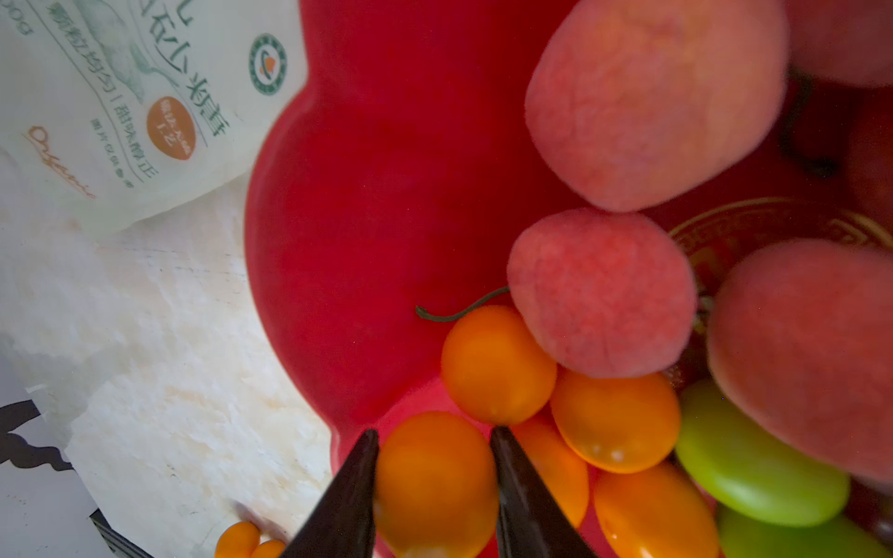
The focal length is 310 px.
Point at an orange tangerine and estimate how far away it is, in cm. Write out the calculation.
Position in the image: (435, 482)
Opposite edges: (376, 484), (496, 484)
Size in pixels = 496 - 376 = 120 px
Actual size ≈ 2.9 cm
Distance from the camera = focal length · actual size / size in pixels = 310 · 2.9 / 120 = 7.5 cm
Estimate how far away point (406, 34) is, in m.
0.061
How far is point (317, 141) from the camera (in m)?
0.069
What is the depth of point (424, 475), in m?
0.071
